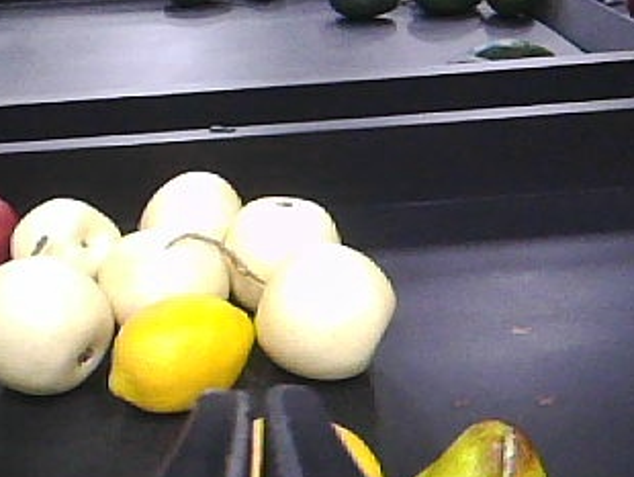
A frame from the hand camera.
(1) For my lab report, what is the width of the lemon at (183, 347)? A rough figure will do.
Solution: Approximately 8 centimetres.
